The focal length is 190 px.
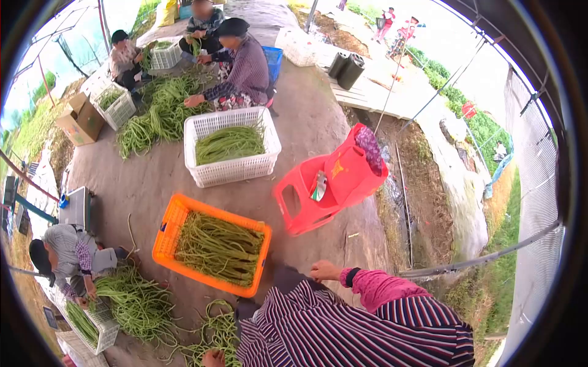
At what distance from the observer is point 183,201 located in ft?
3.271

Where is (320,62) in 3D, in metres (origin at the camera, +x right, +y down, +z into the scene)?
(0.516, -1.602, 2.201)

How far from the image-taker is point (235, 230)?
109.0cm

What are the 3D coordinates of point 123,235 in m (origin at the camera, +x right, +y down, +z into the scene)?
(-1.297, 0.463, 1.071)

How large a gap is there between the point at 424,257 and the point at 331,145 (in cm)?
227.1

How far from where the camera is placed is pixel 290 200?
54.34 inches

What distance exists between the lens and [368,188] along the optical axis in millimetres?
751

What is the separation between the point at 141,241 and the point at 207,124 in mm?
1024

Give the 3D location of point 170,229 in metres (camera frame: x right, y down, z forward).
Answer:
(-0.663, 0.300, 0.940)

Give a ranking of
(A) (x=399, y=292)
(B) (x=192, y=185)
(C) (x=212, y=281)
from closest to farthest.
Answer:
(A) (x=399, y=292)
(C) (x=212, y=281)
(B) (x=192, y=185)

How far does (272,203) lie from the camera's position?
133.7 centimetres

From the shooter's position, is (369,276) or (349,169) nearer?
(369,276)

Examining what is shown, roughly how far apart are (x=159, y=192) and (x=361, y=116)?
2910 mm

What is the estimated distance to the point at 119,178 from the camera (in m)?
1.189

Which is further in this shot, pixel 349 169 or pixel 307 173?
pixel 307 173

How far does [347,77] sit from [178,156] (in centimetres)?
211.5

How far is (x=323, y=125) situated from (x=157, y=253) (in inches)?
67.81

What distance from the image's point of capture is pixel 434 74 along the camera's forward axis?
302.8cm

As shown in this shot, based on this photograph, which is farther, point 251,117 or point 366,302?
point 251,117

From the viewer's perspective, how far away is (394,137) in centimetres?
259.9

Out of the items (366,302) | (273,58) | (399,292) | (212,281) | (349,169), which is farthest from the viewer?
(273,58)

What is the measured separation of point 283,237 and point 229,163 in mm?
614

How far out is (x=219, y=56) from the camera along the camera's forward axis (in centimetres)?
119.9
